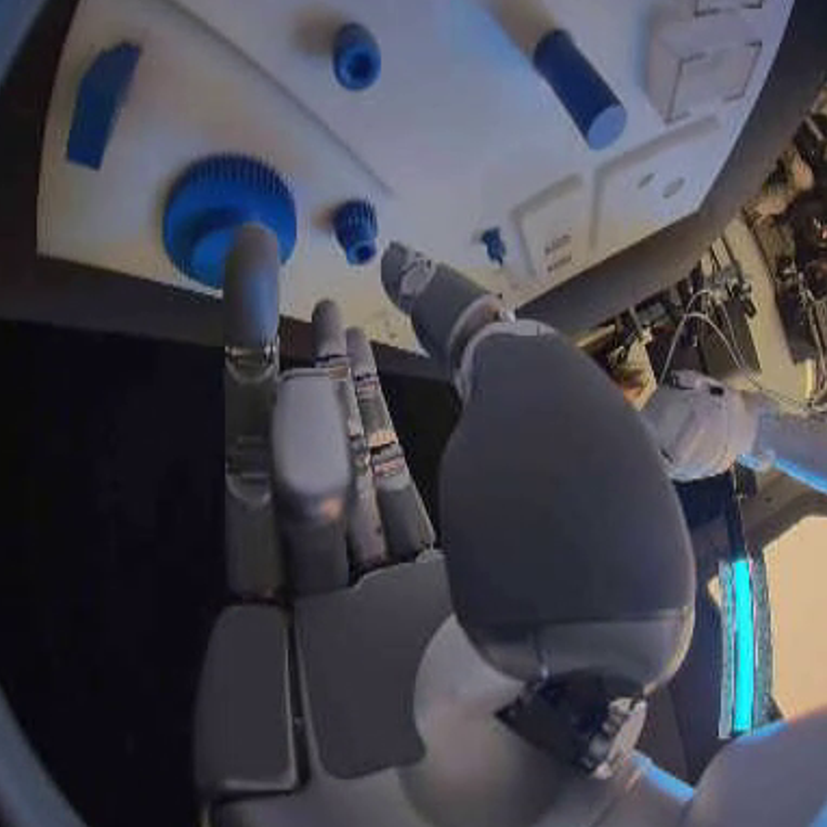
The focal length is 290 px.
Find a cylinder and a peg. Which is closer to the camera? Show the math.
Cylinder: pixel (581, 87), depth ~ 7.1 cm
Peg: pixel (353, 228), depth ~ 13.0 cm
Comparison: 7.1 < 13.0
Closer to the camera: cylinder
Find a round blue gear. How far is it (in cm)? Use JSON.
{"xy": [230, 215], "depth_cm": 9.1}
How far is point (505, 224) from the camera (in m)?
0.188
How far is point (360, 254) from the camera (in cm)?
14.0
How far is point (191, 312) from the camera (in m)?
0.149
